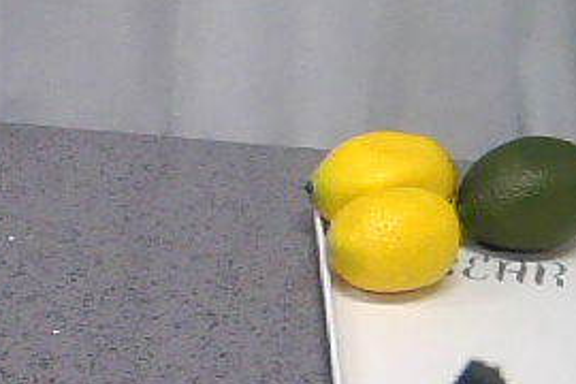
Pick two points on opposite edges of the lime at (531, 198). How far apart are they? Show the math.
Physical size ≈ 6.6 cm
Edge pixels: (531, 137), (531, 250)
Apparent size = 250 - 137 = 113 px
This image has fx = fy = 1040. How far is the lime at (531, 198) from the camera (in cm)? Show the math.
Depth = focal length × physical size / apparent size = 1040 × 6.6 / 113 = 60.7 cm
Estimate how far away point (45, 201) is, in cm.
65.7
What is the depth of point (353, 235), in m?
0.551
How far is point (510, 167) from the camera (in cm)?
59.8
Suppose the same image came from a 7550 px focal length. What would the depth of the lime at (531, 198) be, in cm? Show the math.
Depth = focal length × physical size / apparent size = 7550 × 6.6 / 113 = 441.0 cm
